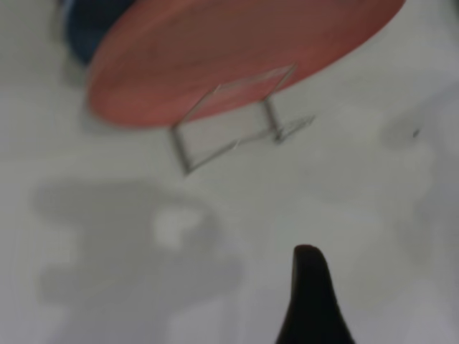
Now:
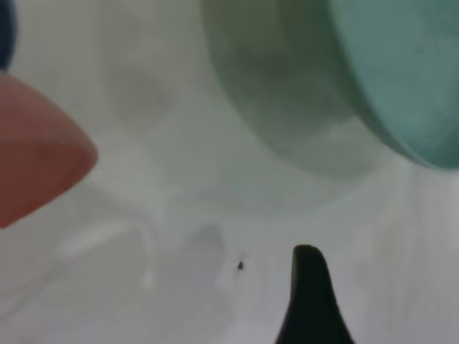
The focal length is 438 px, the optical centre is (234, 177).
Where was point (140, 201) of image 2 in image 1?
[361, 93]
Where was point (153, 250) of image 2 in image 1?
[366, 121]
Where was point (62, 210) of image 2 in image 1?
[323, 91]
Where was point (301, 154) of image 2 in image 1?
out of view
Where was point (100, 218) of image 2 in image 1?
[341, 98]
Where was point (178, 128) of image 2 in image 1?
[386, 54]
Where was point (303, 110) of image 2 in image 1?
out of view
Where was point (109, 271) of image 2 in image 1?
[343, 127]
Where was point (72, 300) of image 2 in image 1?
[324, 137]
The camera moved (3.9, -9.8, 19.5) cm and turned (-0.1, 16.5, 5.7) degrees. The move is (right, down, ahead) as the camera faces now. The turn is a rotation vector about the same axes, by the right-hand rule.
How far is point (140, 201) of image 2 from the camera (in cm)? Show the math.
Match in image 1: (361, 93)
Lens distortion: small
Corrected for the turn = (361, 93) rotated by (0.1, -16.5, -5.7) degrees = (223, 90)
Shift in y = 90 - 201 = -111 px
Pixels from centre = 90 - 177 = -87 px
Depth = (focal length * move down - pixels from centre * move ahead) / shift = (438 * (-9.8) - (-87) * 19.5) / (-111) = (-4292.4 - (-1696.5)) / (-111) = -2595.9 / (-111) = 23.4 cm
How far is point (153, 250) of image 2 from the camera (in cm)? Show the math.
Match in image 1: (366, 121)
Lens distortion: small
Corrected for the turn = (366, 121) rotated by (0.1, -16.5, -5.7) degrees = (230, 116)
Shift in y = 116 - 250 = -134 px
Pixels from centre = 116 - 177 = -61 px
Depth = (focal length * move down - pixels from centre * move ahead) / shift = (438 * (-9.8) - (-61) * 19.5) / (-134) = (-4292.4 - (-1189.5)) / (-134) = -3102.9 / (-134) = 23.2 cm
